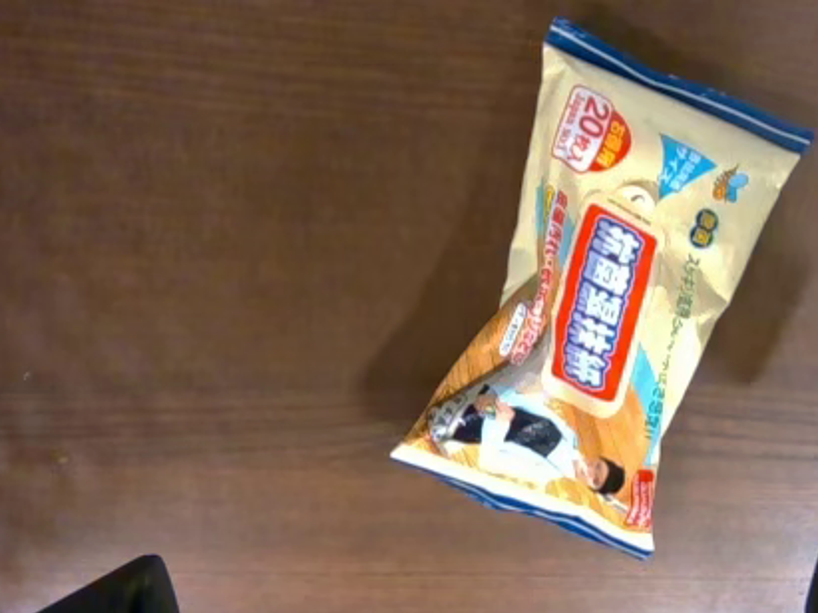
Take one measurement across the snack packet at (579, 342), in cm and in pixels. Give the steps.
Real size ≈ 22.0 cm
Opposite edges: (515, 511), (681, 80)
Size in the image = √((681 - 515)² + (511 - 80)²) = 462 px
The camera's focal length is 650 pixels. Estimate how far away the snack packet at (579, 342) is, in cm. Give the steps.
Depth = focal length · real size / size in the image = 650 · 22.0 / 462 = 31.0 cm
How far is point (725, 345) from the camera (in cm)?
34.1
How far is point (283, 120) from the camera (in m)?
0.312
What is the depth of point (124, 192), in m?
0.309
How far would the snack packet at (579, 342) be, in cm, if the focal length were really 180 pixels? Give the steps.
Depth = focal length · real size / size in the image = 180 · 22.0 / 462 = 8.6 cm
